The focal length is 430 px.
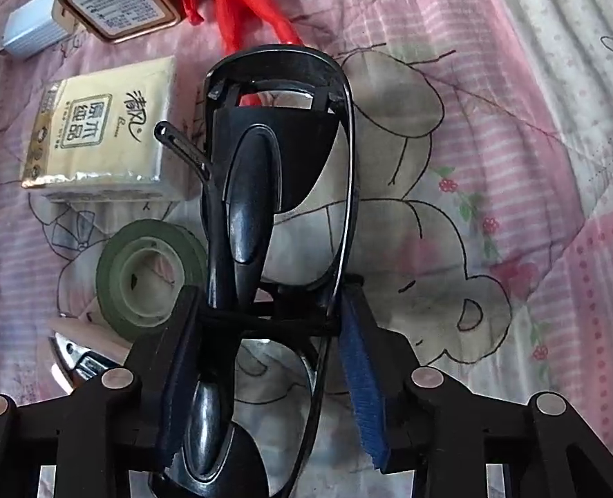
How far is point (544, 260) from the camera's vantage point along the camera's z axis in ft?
0.42

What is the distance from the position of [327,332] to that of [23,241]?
0.516 feet

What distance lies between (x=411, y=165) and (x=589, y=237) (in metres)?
0.07

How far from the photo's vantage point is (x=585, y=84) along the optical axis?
132mm

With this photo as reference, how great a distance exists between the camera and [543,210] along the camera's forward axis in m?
0.13

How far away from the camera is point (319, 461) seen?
135 millimetres

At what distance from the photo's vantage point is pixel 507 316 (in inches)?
5.12

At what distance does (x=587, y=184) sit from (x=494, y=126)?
0.137 ft

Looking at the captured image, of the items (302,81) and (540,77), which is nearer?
(302,81)

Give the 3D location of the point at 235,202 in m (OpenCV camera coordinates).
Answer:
(-0.018, -0.012, 0.106)

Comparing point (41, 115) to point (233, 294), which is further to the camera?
point (41, 115)

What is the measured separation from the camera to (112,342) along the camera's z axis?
0.14 m

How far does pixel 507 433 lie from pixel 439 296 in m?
0.07

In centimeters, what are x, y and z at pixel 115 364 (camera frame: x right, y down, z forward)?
(-6.4, 4.2, 13.4)

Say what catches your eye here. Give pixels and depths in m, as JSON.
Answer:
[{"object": "soft rectangular tissue pack", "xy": [107, 137], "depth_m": 0.144}]

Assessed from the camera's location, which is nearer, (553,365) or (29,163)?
(553,365)

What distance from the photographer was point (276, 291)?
0.12 meters

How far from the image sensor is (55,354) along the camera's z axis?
143mm
